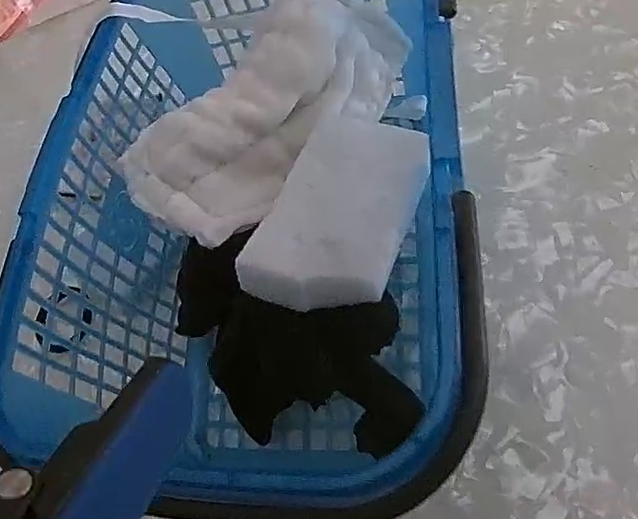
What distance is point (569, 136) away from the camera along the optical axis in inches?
11.58

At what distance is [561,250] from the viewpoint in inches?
10.51

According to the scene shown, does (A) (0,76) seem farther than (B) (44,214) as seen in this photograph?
Yes

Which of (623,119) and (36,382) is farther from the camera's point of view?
(623,119)

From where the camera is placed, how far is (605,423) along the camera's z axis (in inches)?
8.86

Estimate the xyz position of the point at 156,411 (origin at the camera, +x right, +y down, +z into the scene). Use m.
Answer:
(-0.031, 0.028, 0.101)

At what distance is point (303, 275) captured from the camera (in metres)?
0.211

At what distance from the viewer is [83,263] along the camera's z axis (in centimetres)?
24.5

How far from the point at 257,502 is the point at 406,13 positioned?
0.233 metres

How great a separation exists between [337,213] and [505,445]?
0.126 metres

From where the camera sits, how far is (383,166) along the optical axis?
9.19 inches

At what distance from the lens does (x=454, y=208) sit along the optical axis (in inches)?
6.07

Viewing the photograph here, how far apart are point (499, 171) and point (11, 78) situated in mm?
493

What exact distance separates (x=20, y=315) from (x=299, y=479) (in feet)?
0.432

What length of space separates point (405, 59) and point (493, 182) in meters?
0.082

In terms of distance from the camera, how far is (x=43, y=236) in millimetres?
216

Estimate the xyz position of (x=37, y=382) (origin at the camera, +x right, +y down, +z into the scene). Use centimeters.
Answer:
(-11.2, 4.9, 20.2)

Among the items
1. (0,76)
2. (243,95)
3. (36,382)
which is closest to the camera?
(36,382)

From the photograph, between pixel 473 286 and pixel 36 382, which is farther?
pixel 36 382

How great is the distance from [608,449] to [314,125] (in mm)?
197

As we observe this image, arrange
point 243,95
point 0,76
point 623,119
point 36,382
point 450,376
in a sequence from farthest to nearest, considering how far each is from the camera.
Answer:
point 0,76, point 623,119, point 243,95, point 36,382, point 450,376

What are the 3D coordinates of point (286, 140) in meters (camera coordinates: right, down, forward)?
(-0.015, -0.053, 0.255)

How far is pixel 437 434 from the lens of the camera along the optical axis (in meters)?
0.128
